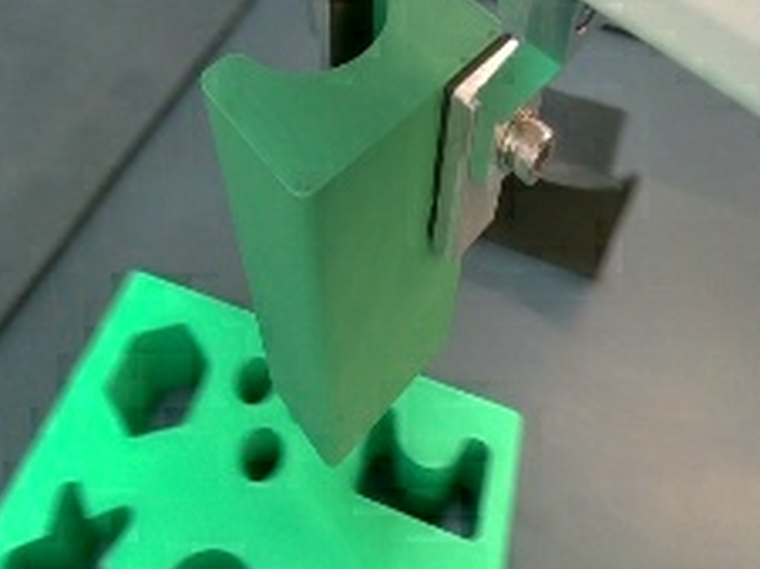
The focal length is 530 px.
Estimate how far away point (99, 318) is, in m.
0.35
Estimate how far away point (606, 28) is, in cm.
51.7
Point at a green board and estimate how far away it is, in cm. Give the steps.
Position in the image: (385, 567)
Edge pixels: (8, 489), (512, 489)
Apparent span = 512 - 8 = 504 px
Real span ≈ 24.1 cm
Depth = focal length * real span / apparent span = 530 * 24.1 / 504 = 25.3 cm
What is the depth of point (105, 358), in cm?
28.2
